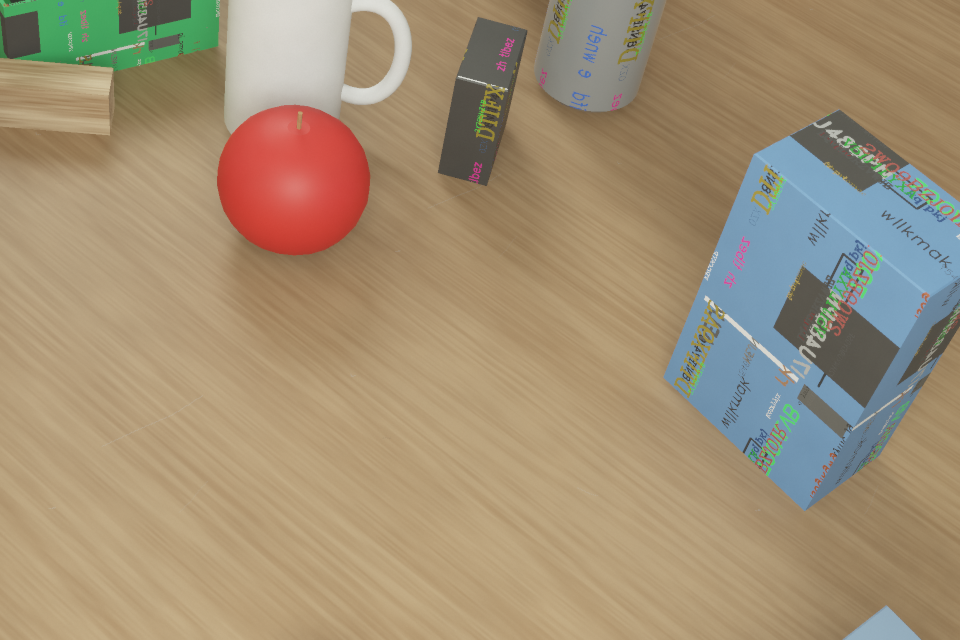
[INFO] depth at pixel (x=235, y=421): 72 cm.
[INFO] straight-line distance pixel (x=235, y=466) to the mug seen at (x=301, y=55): 24 cm.
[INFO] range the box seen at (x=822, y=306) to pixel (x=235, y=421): 29 cm.
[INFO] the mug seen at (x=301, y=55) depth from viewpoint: 80 cm.
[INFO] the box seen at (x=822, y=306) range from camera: 67 cm.
